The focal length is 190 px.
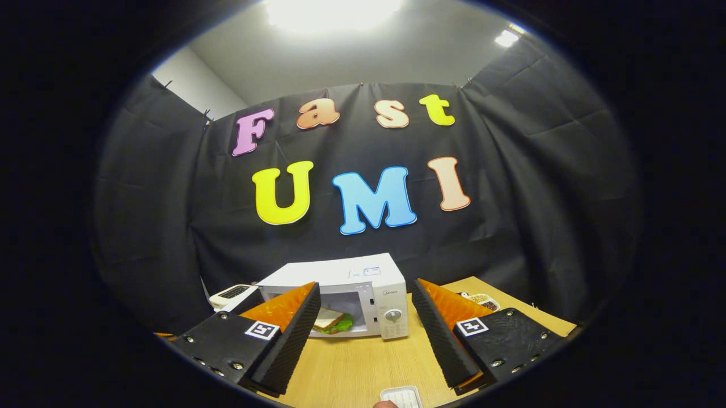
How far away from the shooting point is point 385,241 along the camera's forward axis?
0.797m

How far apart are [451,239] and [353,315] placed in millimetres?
592

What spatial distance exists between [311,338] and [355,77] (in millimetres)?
2563

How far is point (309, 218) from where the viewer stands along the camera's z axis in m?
0.792

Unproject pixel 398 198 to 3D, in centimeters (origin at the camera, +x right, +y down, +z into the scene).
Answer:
(15.4, -5.3, 81.8)

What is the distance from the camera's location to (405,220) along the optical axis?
0.807m

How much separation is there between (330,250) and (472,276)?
2.390 ft

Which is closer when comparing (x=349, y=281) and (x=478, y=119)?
(x=349, y=281)

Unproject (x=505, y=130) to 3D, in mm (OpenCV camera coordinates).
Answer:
(735, -460, 653)

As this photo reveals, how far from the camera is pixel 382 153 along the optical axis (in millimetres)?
840

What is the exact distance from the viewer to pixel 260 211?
774 mm

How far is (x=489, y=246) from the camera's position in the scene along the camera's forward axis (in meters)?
0.770

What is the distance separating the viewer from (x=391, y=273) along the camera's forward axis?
1.494 feet

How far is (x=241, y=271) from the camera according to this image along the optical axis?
29.19 inches

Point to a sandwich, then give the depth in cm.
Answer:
(332, 321), 42.6 cm

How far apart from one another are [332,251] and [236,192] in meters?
0.611

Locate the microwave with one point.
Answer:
[340, 276]

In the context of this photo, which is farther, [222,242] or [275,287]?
[222,242]
